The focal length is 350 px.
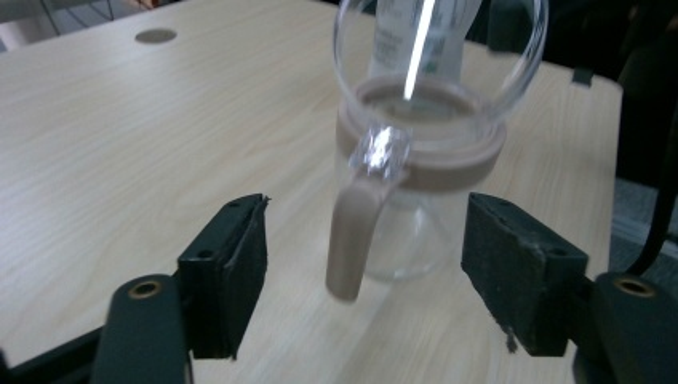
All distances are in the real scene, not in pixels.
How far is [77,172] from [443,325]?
274 millimetres

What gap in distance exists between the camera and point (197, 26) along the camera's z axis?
0.468 metres

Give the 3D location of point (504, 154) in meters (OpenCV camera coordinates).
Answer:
(0.144, -0.033, 0.302)

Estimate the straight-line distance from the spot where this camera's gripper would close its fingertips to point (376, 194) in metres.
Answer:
0.021

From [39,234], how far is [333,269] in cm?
19.4

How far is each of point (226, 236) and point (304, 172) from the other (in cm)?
19.8

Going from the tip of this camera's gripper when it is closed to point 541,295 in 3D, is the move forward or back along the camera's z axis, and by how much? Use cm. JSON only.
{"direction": "back", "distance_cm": 4.5}

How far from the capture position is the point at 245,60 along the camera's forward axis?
40.5 cm

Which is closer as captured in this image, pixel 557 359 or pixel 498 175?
pixel 557 359

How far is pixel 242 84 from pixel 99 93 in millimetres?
134

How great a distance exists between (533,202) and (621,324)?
233 millimetres

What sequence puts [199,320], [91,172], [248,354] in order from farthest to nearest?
1. [91,172]
2. [248,354]
3. [199,320]

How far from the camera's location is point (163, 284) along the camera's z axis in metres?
0.065

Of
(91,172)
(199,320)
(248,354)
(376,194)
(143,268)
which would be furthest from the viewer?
(91,172)

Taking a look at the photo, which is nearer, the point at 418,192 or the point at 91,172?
the point at 418,192

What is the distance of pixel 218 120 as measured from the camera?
0.312 meters

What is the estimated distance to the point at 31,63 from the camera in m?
0.364

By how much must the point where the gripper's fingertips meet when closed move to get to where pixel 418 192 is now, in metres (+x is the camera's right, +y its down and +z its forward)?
(0.025, -0.007, 0.038)

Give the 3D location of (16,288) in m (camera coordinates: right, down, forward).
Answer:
(-0.176, 0.053, 0.189)

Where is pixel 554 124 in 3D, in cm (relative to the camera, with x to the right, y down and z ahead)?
(21.2, -6.8, 34.0)

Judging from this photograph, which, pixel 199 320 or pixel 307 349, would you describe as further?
pixel 307 349

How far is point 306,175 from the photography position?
26.9cm

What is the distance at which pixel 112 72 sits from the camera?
1.192 feet

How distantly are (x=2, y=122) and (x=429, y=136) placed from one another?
354 mm

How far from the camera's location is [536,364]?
0.178 meters

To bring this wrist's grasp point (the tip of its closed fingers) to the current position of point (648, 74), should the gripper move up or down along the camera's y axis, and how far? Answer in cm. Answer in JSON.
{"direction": "up", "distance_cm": 7.6}

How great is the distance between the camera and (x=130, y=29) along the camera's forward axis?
0.444m
